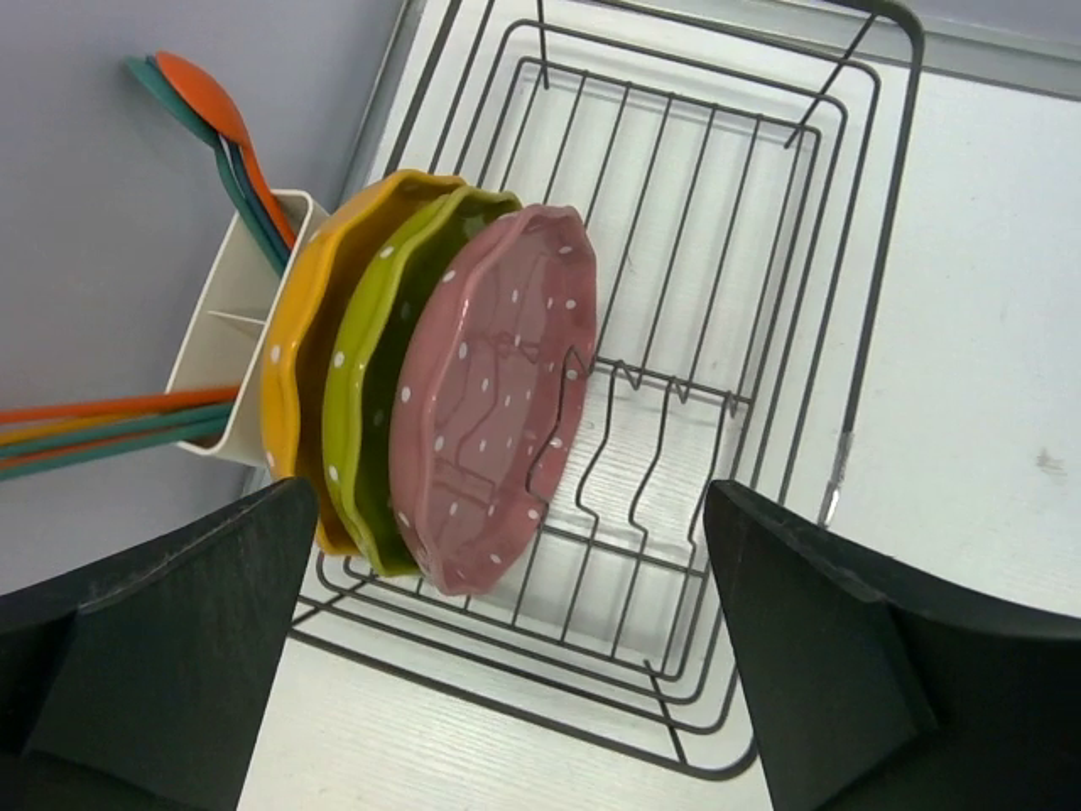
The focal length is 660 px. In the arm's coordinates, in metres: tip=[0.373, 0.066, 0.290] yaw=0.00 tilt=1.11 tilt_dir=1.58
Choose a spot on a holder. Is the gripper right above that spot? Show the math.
Holder: at (228, 365)
Where the gripper would land: (532, 540)
Gap right in the picture ≈ -0.147 m
Gap up in the picture ≈ 0.077 m
Picture right, in the arm's axes = (cos(yaw), sin(yaw)) = (cos(0.00), sin(0.00)) = (1.000, 0.000)
Picture up, in the arm's axes = (-sin(yaw), cos(yaw)) = (0.000, 1.000)
Move = gap right · picture right + gap up · picture up = -0.147 · (1.000, 0.000) + 0.077 · (0.000, 1.000) = (-0.147, 0.077) m
Target = tip + move = (0.373, 0.066) + (-0.147, 0.077) = (0.226, 0.143) m
Distance to move = √((-0.147)² + 0.077²) = 0.166 m
Lined up (within 0.02 m)? 0.166 ≥ 0.02, so no
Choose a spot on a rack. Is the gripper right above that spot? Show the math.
Rack: at (745, 220)
Where the gripper would land: (532, 540)
Gap right in the picture ≈ 0.142 m
Gap up in the picture ≈ 0.213 m
Picture right, in the arm's axes = (cos(yaw), sin(yaw)) = (cos(0.00), sin(0.00)) = (1.000, 0.000)
Picture up, in the arm's axes = (-sin(yaw), cos(yaw)) = (0.000, 1.000)
Move = gap right · picture right + gap up · picture up = 0.142 · (1.000, 0.000) + 0.213 · (0.000, 1.000) = (0.142, 0.213) m
Target = tip + move = (0.373, 0.066) + (0.142, 0.213) = (0.515, 0.279) m
Distance to move = √(0.142² + 0.213²) = 0.256 m
Lined up (within 0.02 m)? 0.256 ≥ 0.02, so no
